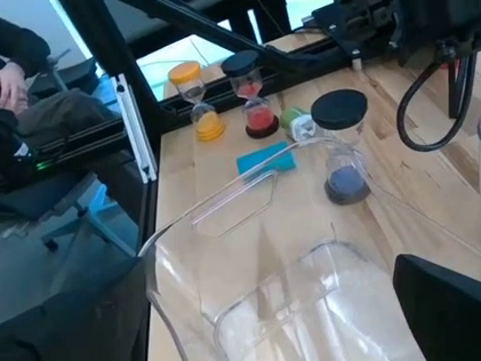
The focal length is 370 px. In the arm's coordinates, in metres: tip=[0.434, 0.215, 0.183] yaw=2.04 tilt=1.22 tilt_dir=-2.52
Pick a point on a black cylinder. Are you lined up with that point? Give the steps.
Black cylinder: pixel (341, 150)
Going straight down, the gripper lands: below the picture
Offset right in the picture ~ 0.032 m
Offset up in the picture ~ 0.197 m
Picture right, in the arm's axes = (cos(yaw), sin(yaw)) = (cos(2.04), sin(2.04)) = (-0.452, 0.892)
Picture up, in the arm's axes = (-sin(yaw), cos(yaw)) = (-0.892, -0.452)
Move = offset right * picture right + offset up * picture up = 0.032 * (-0.452, 0.892) + 0.197 * (-0.892, -0.452) = (-0.190, -0.061) m
Target = tip + move = (0.434, 0.215) + (-0.190, -0.061) = (0.244, 0.154) m
Length of the move = sqrt((-0.190)**2 + (-0.061)**2) = 0.200 m
Lined up (within 0.02 m)? 0.200 >= 0.02, so no
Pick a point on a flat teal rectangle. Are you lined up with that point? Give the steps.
Flat teal rectangle: pixel (266, 161)
Going straight down, the gripper lands: below the picture
Offset right in the picture ~ -0.048 m
Offset up in the picture ~ 0.286 m
Picture right, in the arm's axes = (cos(yaw), sin(yaw)) = (cos(2.04), sin(2.04)) = (-0.452, 0.892)
Picture up, in the arm's axes = (-sin(yaw), cos(yaw)) = (-0.892, -0.452)
Move = offset right * picture right + offset up * picture up = -0.048 * (-0.452, 0.892) + 0.286 * (-0.892, -0.452) = (-0.233, -0.172) m
Target = tip + move = (0.434, 0.215) + (-0.233, -0.172) = (0.201, 0.043) m
Length of the move = sqrt((-0.233)**2 + (-0.172)**2) = 0.290 m
Lined up (within 0.02 m)? 0.290 >= 0.02, so no
